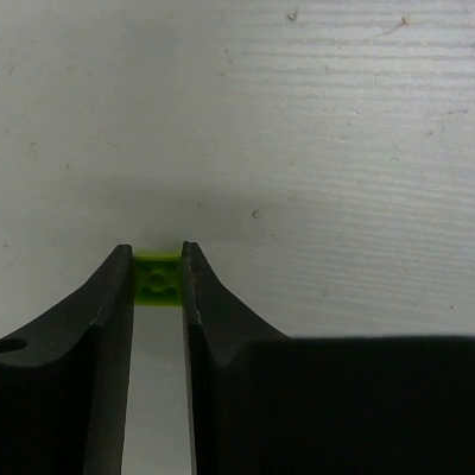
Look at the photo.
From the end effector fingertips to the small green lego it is 5 millimeters.
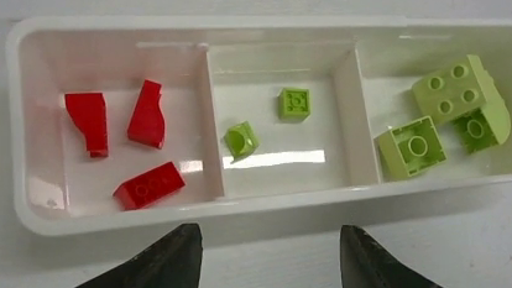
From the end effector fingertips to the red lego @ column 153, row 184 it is 130 millimeters.
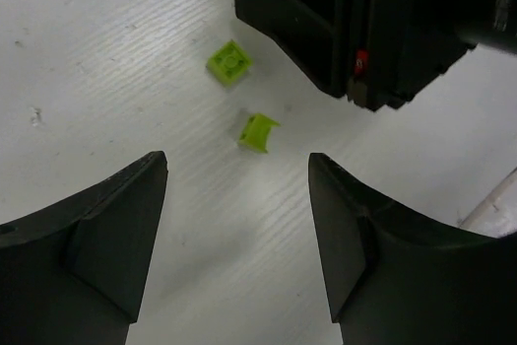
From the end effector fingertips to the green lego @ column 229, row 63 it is 59 millimeters.
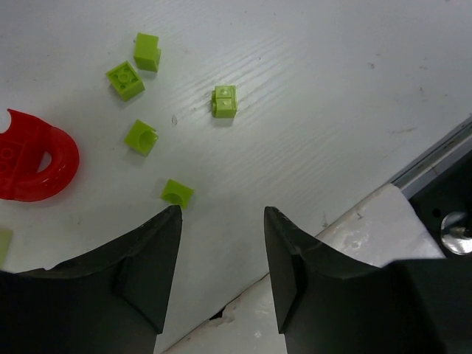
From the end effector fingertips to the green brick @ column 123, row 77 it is 106 millimeters.
